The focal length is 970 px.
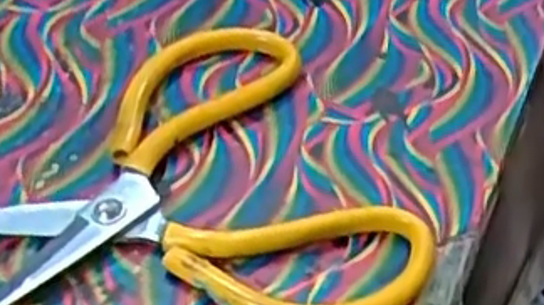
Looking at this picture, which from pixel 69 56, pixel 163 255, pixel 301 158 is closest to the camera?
pixel 163 255

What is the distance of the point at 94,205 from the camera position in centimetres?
37.4

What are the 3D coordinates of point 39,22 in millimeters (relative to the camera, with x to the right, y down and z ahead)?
(-109, -61, 462)

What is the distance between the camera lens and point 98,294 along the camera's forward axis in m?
0.36

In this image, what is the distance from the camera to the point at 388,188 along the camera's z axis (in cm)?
39.6

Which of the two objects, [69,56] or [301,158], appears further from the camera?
[69,56]

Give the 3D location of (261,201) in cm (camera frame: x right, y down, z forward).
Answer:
(-0.4, 2.0, 38.6)

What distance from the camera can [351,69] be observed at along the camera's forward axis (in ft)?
1.46

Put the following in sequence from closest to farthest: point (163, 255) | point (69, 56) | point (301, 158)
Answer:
point (163, 255) → point (301, 158) → point (69, 56)

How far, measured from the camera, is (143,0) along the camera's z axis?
0.47 metres

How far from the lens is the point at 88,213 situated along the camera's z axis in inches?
14.64

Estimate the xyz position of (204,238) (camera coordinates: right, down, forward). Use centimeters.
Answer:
(-2.5, 3.2, 36.7)

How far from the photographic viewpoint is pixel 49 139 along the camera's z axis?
0.41 metres

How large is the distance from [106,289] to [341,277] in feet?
0.28

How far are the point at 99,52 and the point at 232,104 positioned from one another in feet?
0.24

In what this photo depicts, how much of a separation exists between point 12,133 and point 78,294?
0.09 metres

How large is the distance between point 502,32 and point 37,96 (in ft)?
0.71

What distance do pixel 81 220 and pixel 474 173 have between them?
0.16m

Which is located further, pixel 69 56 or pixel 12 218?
pixel 69 56

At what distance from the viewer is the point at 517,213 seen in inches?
23.37

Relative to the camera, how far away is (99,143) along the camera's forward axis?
40.7 cm

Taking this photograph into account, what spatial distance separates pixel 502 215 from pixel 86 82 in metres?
0.29
